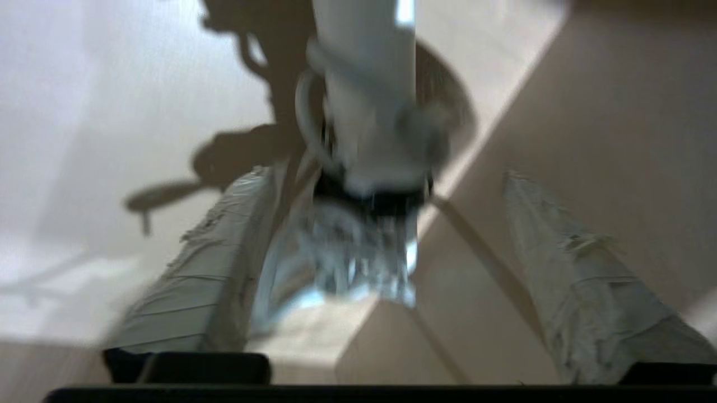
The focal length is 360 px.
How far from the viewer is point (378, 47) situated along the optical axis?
101 mm

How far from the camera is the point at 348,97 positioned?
0.367 feet

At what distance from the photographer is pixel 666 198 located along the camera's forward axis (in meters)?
0.151

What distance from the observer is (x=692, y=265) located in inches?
5.54

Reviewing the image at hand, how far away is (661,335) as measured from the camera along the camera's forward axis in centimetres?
6.8

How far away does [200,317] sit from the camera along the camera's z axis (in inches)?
2.76

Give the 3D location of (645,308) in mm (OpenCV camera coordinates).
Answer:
(58, 22, 73)

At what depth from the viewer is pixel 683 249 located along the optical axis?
0.144 metres

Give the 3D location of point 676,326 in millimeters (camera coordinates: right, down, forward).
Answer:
(62, 24, 69)

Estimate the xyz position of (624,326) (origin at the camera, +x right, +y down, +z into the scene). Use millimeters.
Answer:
(52, 24, 70)

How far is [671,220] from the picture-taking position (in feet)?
0.488

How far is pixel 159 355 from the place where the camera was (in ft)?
0.208
